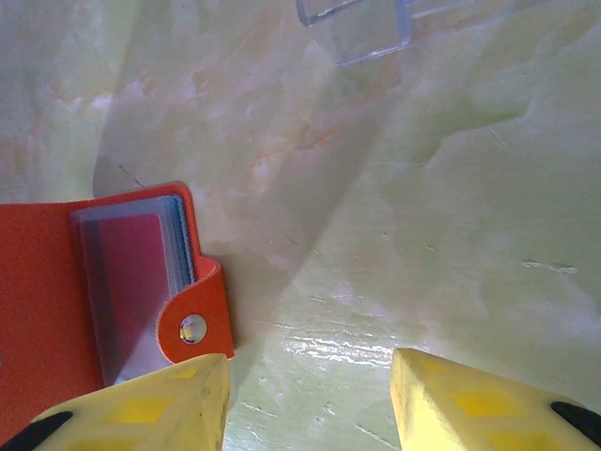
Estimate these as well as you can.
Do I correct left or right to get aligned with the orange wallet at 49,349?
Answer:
left
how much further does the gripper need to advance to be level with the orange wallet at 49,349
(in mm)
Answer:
43
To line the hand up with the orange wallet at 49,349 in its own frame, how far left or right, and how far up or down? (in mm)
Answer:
105 to the left and 36 down
